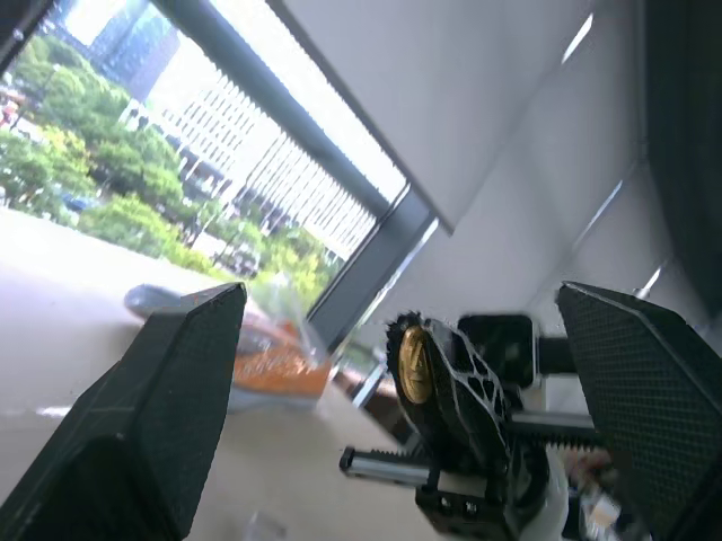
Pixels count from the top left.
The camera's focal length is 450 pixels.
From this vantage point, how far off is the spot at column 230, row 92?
around 49 in
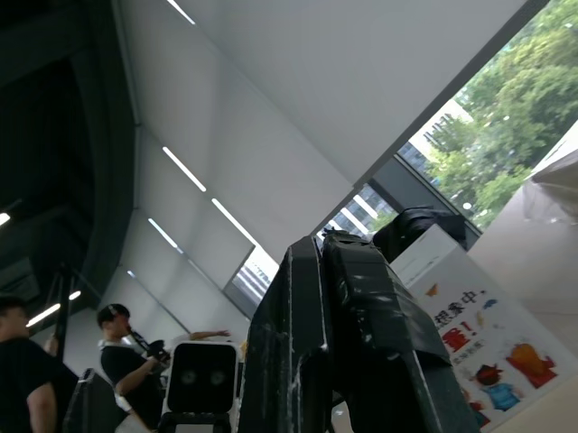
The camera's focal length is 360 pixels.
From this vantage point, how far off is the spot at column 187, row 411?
around 9 in
